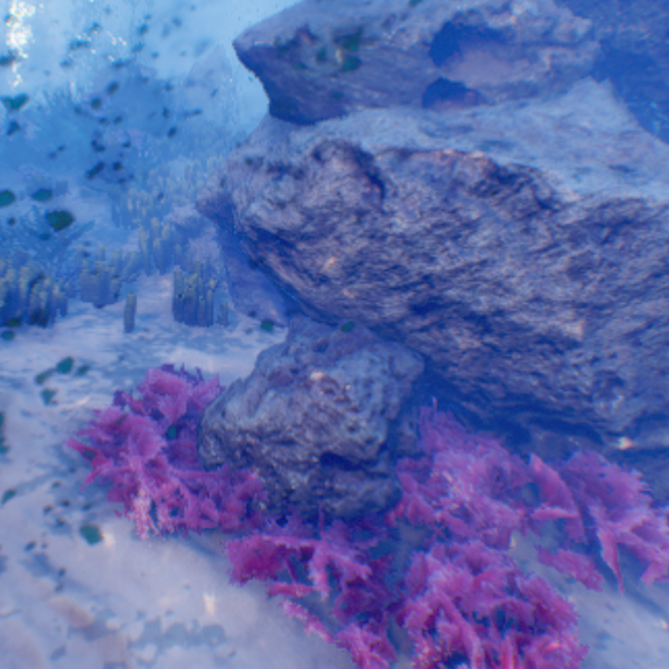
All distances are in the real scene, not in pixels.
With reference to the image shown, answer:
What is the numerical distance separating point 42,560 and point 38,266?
19.8 ft

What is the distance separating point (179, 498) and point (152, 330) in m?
3.68

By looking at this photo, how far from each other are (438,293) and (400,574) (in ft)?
8.07

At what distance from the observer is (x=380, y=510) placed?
6.43 meters

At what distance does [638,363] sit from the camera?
673 cm

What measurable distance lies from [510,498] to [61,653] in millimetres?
4301

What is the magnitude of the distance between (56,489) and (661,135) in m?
9.06

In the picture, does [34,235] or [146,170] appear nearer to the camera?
[34,235]

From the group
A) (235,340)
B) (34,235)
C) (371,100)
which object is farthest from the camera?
(34,235)

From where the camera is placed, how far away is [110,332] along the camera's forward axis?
866 centimetres

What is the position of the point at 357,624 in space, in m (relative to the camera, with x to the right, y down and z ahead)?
(0.11, 2.13, 5.28)

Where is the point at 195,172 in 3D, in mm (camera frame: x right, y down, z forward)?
(-2988, -3465, 13587)

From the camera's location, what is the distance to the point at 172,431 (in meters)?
6.38

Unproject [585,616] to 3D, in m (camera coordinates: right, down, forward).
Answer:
(1.98, 2.29, 6.25)

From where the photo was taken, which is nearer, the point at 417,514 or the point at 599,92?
the point at 417,514

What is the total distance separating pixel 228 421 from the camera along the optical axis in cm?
586

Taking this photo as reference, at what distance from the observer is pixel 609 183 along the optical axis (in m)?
6.26

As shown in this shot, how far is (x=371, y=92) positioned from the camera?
8.13 m

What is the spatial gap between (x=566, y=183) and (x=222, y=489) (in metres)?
3.99

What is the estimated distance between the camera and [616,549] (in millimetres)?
6990

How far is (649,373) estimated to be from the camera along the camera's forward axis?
682 centimetres

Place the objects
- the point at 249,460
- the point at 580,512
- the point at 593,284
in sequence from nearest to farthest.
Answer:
the point at 249,460
the point at 593,284
the point at 580,512

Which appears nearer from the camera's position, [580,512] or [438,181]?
[438,181]
